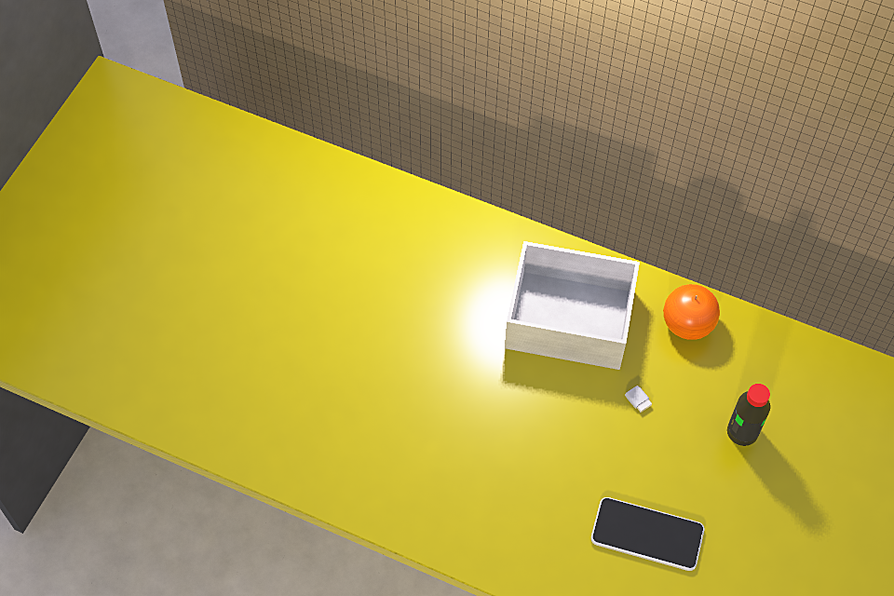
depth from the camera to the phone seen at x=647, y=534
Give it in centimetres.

about 207 cm

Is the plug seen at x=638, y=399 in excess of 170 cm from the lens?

yes

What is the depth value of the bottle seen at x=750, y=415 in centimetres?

about 207 cm

